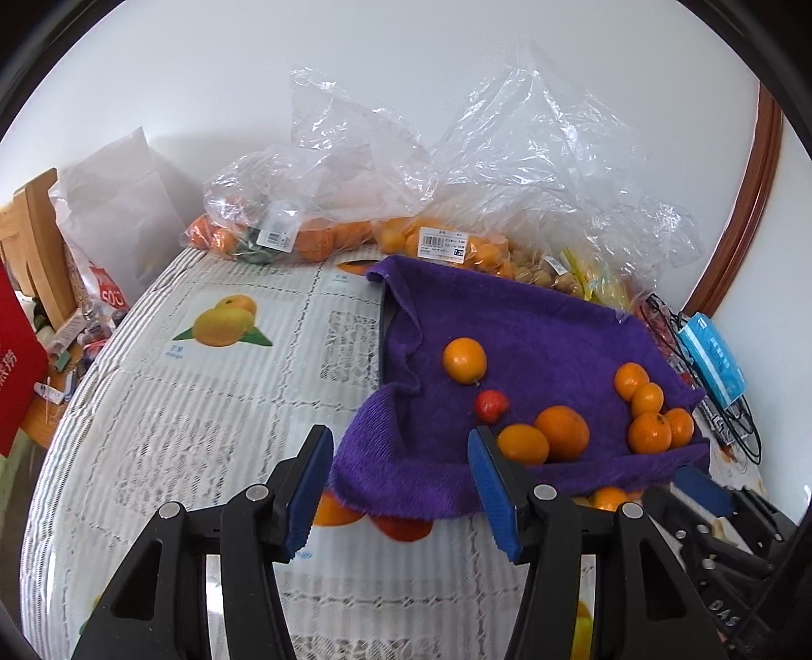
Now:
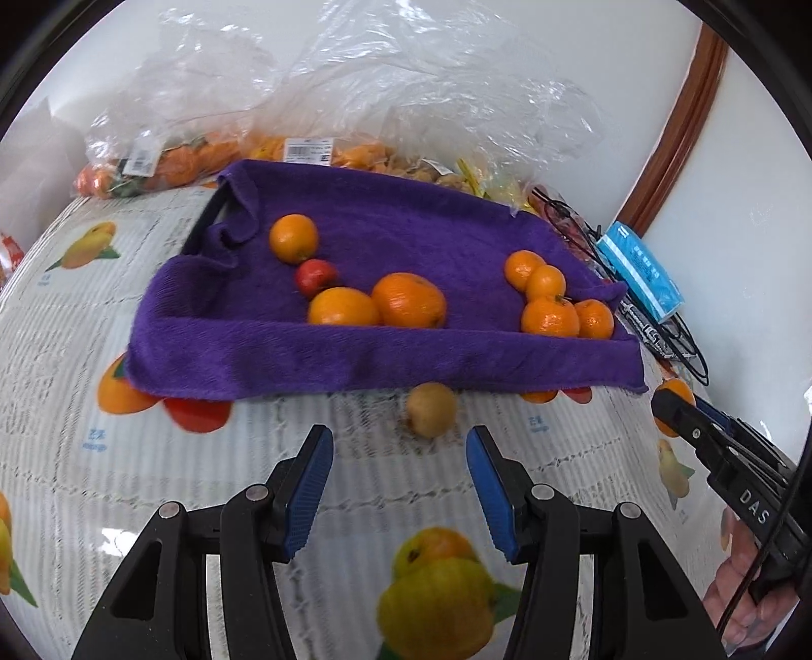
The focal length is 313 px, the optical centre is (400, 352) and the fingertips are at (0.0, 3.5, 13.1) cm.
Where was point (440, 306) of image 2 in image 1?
[586, 438]
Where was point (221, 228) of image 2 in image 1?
[404, 349]
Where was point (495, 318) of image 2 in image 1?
[610, 431]
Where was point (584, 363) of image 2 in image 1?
[669, 468]
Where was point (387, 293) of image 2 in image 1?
[551, 428]
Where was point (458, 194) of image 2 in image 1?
[576, 301]
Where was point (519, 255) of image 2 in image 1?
[627, 367]
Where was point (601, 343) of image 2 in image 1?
[683, 450]
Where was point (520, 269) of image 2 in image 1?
[628, 383]
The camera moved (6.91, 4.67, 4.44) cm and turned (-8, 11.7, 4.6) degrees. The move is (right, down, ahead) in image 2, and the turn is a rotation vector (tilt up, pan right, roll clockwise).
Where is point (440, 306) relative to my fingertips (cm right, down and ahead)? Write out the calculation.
Match in image 1: (586, 438)
Lens distortion: too large to triangulate
Depth by eye ≈ 16.6 cm
Right of the camera = (x − centre x) × depth ÷ focal length = (440 − 400) × 16.6 ÷ 313 = 2.1 cm
Down from the camera = (y − centre y) × depth ÷ focal length = (306 − 352) × 16.6 ÷ 313 = -2.4 cm
Offset = (right, down, depth) − fingertips = (2.1, -2.4, 16.6) − (0.0, 3.5, 13.1) = (2.1, -5.9, 3.5) cm
Is that point where the fingertips would close? no
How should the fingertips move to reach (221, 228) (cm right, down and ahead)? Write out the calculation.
Match in image 1: (404, 349)
Lens distortion: too large to triangulate
Depth by eye ≈ 15.7 cm
Right of the camera ≈ -11.0 cm
Down from the camera ≈ -7.6 cm
Offset = (right, down, depth) − fingertips = (-11.0, -7.6, 15.7) − (0.0, 3.5, 13.1) = (-11.0, -11.1, 2.6) cm
Is that point where the fingertips would close? no
